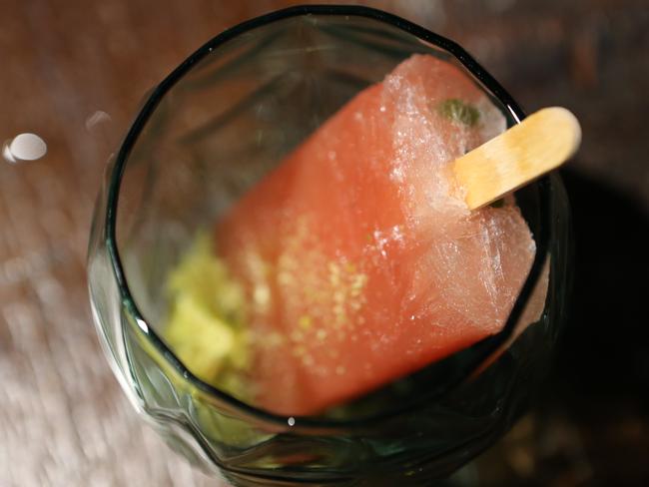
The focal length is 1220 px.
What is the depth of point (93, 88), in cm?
30.8
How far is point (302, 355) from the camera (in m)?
0.274
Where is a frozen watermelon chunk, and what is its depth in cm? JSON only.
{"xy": [374, 243], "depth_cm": 25.2}
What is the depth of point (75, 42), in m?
0.310
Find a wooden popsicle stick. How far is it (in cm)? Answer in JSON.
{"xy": [517, 156], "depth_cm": 22.1}
